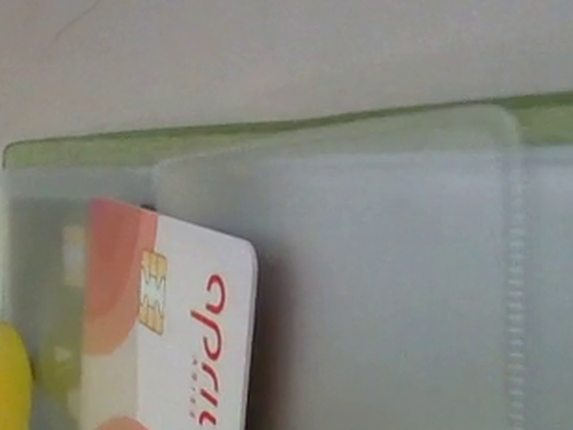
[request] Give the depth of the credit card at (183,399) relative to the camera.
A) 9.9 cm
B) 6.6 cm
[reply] A
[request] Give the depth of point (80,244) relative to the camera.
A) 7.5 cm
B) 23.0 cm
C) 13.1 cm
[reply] C
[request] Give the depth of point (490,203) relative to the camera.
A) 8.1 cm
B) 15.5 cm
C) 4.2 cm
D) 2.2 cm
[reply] A
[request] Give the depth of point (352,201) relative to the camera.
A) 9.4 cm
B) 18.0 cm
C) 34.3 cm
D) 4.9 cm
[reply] A
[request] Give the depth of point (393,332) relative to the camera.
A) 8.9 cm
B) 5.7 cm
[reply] A
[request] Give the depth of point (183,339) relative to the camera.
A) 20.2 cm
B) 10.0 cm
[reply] B
